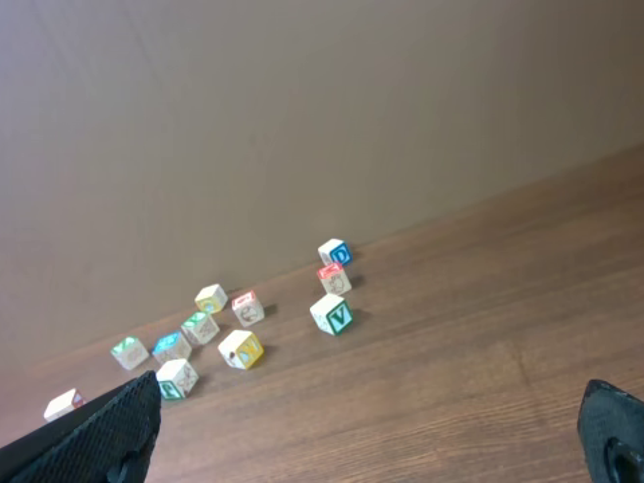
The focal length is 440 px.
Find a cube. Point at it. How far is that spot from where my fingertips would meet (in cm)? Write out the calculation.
Where the fingertips would meet: pixel (369, 400), depth ≈ 9.5 cm
Cube: pixel (242, 349), depth ≈ 46.1 cm
Forward = object depth - fingertip depth = 46.1 - 9.5 = 36.6 cm
Right of the fingertips ≈ -13.6 cm
Down from the fingertips ≈ 8.1 cm
Distance = sqrt(forward^2 + right^2 + down^2) = sqrt(36.6^2 + (-13.6)^2 + 8.1^2) = 39.9 cm
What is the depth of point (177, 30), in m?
0.504
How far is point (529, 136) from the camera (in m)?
0.569
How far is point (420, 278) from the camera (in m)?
0.490
